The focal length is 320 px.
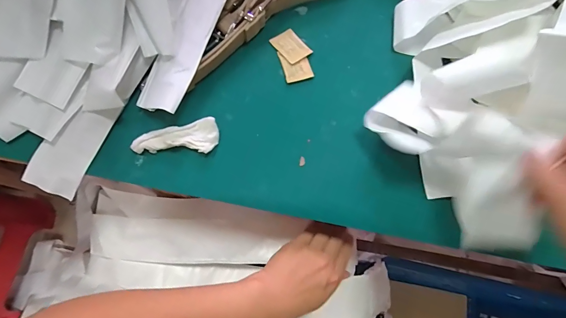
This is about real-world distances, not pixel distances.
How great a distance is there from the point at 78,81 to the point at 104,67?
33mm

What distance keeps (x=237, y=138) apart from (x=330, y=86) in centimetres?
13.3

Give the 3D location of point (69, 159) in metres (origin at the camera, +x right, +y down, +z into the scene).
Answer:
(-0.238, 0.001, 0.352)

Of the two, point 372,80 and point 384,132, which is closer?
point 384,132

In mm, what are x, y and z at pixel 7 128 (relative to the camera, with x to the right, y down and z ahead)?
(-301, -34, 346)

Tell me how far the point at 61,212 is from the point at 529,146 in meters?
1.225

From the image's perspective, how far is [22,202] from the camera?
0.960m

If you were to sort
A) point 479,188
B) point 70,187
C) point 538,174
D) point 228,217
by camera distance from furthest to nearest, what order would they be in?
point 228,217 > point 70,187 > point 479,188 > point 538,174

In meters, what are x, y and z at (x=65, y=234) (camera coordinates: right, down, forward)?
(-0.702, 0.244, 1.022)

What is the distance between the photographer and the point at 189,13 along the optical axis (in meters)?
0.380

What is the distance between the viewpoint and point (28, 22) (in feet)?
1.085

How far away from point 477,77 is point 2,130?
1.655 feet

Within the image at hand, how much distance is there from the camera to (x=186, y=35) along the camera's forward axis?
37.0 cm

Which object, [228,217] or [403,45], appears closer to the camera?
[403,45]

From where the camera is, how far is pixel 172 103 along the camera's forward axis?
1.143 feet

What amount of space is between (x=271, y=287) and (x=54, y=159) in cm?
27.6

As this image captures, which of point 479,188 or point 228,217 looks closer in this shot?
point 479,188

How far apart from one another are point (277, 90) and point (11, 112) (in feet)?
0.972

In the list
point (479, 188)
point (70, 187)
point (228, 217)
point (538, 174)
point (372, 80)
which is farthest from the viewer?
point (228, 217)

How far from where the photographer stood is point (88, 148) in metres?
0.353

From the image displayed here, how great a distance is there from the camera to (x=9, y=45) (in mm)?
339

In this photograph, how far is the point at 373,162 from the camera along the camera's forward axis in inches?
14.95

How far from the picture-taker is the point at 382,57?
41.4 centimetres
